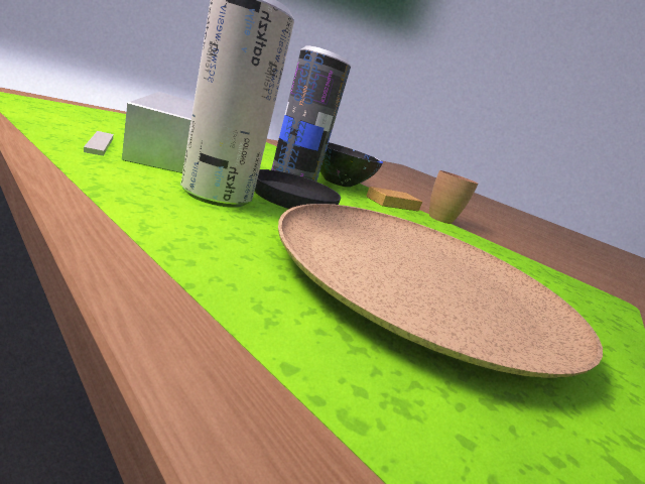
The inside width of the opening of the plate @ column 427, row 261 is 0.19 meters.
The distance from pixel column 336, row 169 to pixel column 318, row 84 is 0.11 meters.
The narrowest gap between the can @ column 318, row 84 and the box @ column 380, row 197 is 0.07 meters.
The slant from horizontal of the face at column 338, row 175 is 46°.
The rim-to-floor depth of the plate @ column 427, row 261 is 0.01 meters.
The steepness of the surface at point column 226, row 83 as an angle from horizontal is 90°.
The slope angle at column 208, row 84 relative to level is 90°.
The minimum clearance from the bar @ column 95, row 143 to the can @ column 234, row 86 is 0.07 meters.
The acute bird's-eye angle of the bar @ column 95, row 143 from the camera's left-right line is 67°.
